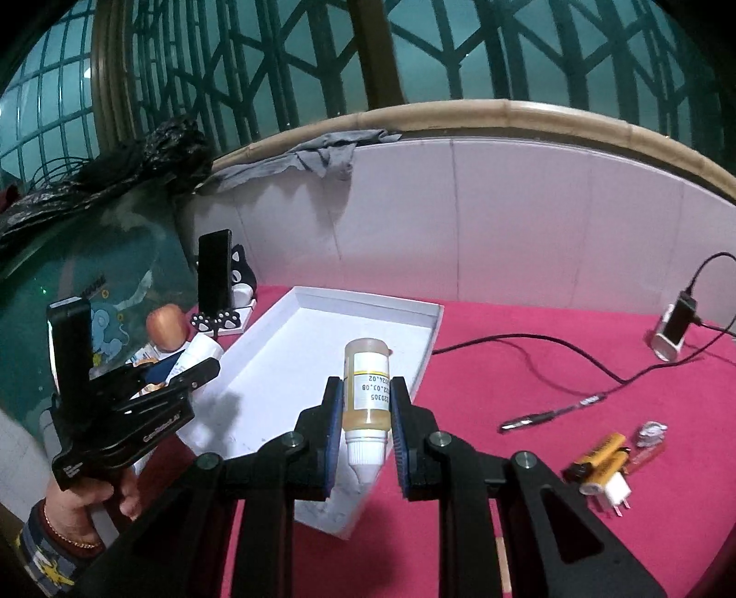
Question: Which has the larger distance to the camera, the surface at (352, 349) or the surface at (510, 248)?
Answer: The surface at (510, 248).

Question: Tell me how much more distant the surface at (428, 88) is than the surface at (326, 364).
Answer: ~6.9 centimetres.

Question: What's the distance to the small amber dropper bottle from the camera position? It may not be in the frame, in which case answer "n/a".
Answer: ~11.1 centimetres.

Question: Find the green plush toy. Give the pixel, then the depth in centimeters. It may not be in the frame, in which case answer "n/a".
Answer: n/a

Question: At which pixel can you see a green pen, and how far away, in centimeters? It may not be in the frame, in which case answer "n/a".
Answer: n/a

